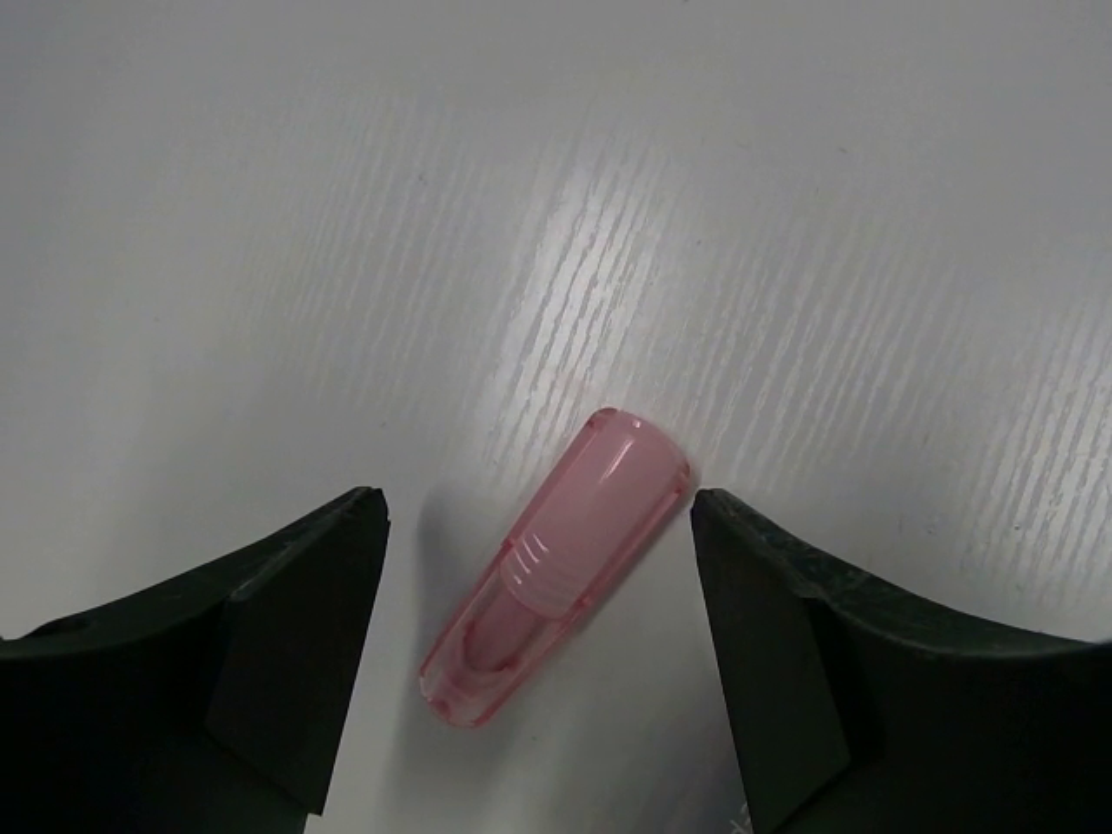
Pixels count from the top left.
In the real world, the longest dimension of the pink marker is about 9 centimetres.
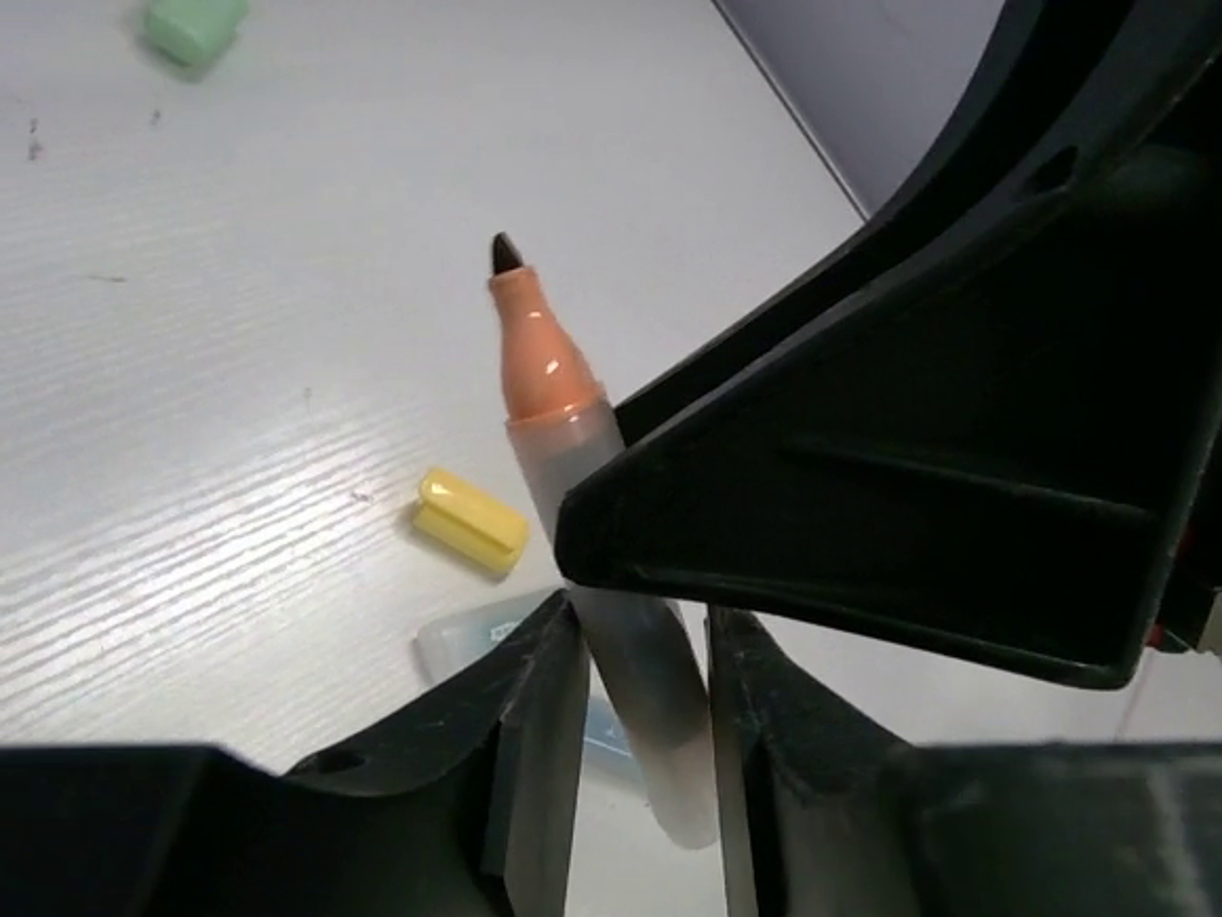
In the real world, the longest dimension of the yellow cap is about 4 centimetres.
